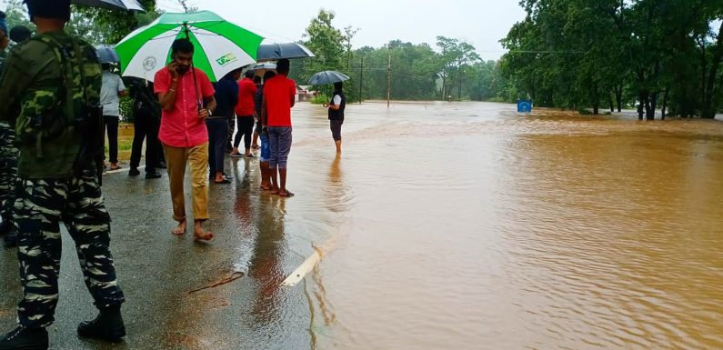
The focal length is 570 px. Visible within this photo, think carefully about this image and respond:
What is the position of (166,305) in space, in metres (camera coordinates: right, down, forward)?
(-1.32, 0.88, 3.86)

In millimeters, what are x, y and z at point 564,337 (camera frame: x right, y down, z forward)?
(1260, 1011, 3547)

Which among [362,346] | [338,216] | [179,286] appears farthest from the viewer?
[338,216]

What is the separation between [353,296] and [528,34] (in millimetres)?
45256

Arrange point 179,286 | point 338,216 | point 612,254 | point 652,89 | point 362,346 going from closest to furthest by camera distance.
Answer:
point 362,346, point 179,286, point 612,254, point 338,216, point 652,89

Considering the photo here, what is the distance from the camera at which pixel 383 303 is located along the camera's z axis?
407 centimetres

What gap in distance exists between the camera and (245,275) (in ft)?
14.9

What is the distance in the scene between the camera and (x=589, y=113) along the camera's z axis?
44.2 meters

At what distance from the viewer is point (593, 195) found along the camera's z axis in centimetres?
831

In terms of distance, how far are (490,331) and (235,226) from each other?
3.22 metres

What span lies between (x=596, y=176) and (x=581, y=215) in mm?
3500

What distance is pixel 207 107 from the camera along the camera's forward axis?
17.5 feet

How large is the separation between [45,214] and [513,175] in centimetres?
826

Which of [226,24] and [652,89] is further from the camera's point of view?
[652,89]

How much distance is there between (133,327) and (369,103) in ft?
216

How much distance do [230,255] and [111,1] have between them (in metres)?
2.69

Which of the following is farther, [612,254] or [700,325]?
[612,254]

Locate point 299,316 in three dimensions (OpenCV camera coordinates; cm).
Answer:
(-41, 94, 379)

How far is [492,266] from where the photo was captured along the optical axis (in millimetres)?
4926

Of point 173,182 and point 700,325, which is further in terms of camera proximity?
point 173,182

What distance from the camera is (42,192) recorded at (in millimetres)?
2998

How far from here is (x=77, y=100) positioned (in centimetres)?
307

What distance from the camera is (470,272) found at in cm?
478
